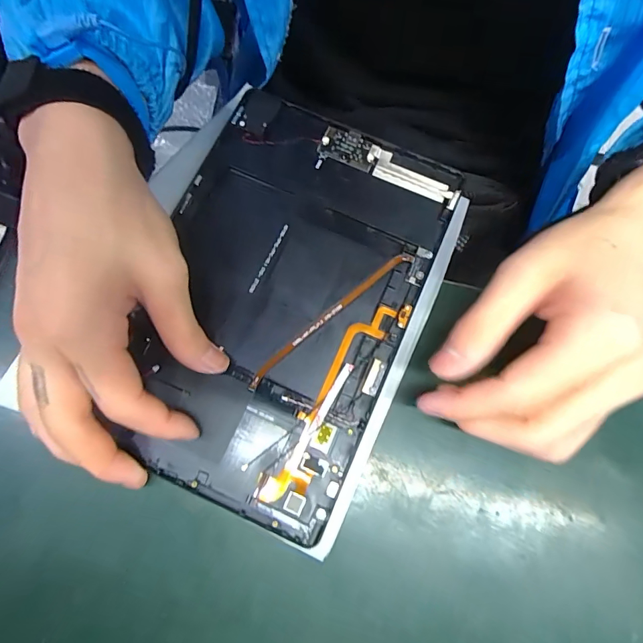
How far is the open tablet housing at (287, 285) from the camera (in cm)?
23.8
